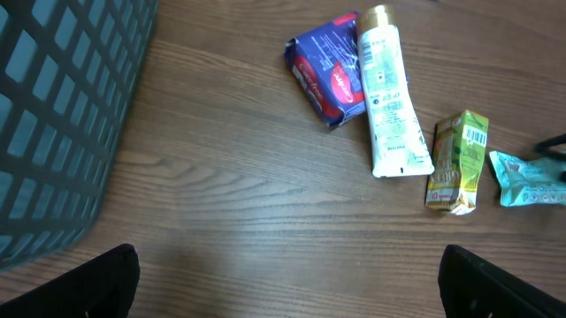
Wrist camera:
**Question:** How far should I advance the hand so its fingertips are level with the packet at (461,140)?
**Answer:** Roughly 277mm

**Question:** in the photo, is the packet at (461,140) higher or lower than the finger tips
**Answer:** Higher

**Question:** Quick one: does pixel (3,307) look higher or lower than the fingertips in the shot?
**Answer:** Lower

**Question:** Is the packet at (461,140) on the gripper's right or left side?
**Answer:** Right

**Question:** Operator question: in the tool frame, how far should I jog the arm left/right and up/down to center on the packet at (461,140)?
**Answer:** Right 233mm and down 71mm

